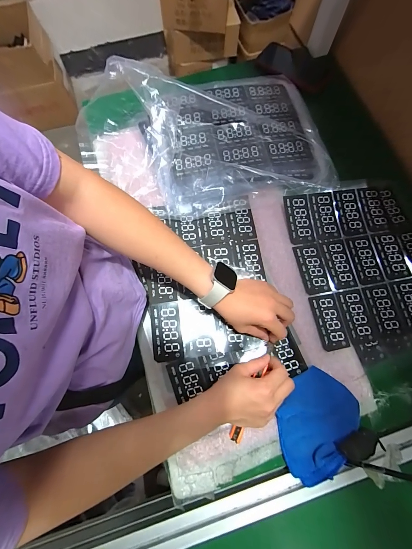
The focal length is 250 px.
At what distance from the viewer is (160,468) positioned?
0.950 m

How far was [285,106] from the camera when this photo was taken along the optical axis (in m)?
0.528

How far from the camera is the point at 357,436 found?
13.61 inches

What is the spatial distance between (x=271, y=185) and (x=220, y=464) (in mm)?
470

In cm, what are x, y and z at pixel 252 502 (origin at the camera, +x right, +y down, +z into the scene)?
(6.8, 33.3, 36.6)

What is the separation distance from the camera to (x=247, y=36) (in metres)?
1.296

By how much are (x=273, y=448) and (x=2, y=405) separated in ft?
1.179

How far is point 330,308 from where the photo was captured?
42.5cm

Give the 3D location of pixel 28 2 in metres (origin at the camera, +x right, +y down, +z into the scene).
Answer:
(-0.860, -1.317, 1.213)

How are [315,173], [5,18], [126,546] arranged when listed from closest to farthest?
1. [126,546]
2. [315,173]
3. [5,18]

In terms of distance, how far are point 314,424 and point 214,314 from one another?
0.700 feet

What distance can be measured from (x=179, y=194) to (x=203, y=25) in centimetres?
128.3

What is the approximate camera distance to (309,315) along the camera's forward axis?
1.381 feet

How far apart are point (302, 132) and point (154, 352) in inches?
19.94

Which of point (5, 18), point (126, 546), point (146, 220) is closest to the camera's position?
point (146, 220)

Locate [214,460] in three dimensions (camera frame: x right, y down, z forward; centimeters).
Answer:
(1.3, 27.4, 36.9)

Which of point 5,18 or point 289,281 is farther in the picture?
point 5,18

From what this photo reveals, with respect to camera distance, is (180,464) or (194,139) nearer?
(180,464)

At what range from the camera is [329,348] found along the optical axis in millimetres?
408

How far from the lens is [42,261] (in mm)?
212

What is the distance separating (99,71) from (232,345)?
6.218ft

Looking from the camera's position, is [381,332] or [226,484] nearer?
[226,484]

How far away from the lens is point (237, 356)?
0.403 metres
